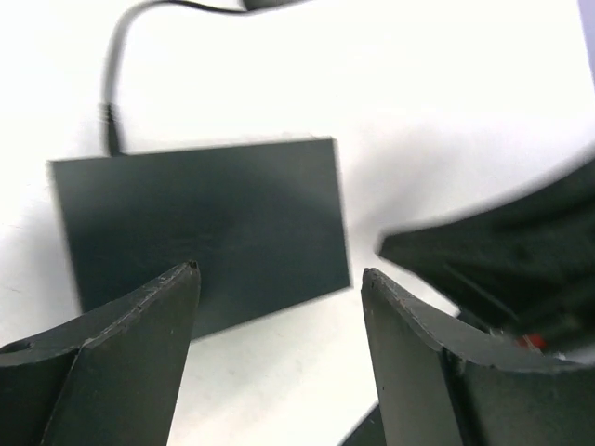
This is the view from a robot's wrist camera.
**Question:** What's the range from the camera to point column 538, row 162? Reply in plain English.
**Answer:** Depth: 17.5 inches.

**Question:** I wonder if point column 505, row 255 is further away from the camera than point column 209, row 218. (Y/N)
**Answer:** N

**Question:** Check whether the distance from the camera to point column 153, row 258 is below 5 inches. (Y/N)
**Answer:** N

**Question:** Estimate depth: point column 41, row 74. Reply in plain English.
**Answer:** Estimated at 7.5 inches.

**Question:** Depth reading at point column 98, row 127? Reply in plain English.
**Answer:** Looks like 8.0 inches.

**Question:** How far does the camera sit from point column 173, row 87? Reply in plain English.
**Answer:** It's roughly 8.8 inches from the lens.

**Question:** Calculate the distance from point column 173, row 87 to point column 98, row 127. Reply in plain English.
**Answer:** approx 1.8 inches

